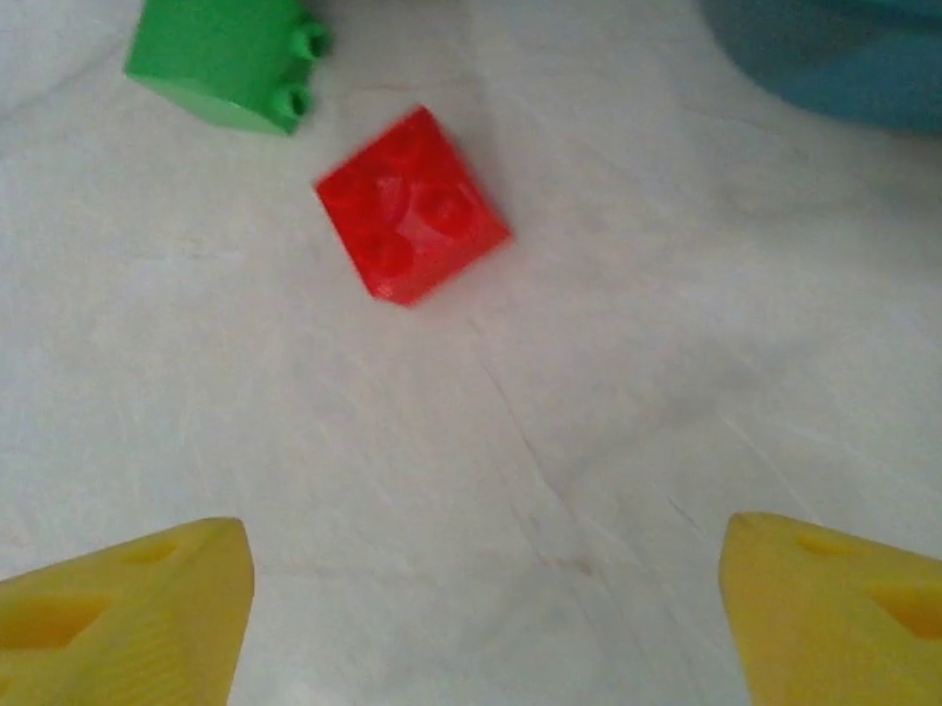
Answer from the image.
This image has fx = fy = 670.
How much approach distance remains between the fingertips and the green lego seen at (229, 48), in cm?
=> The green lego seen at (229, 48): 10.1 cm.
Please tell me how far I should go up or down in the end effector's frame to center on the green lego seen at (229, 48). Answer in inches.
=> It's 2.2 in up.
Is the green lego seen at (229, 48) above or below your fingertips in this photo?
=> In the photo, the green lego seen at (229, 48) is above the fingertips.
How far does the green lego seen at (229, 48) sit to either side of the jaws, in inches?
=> Best guess: 2.4 in left.
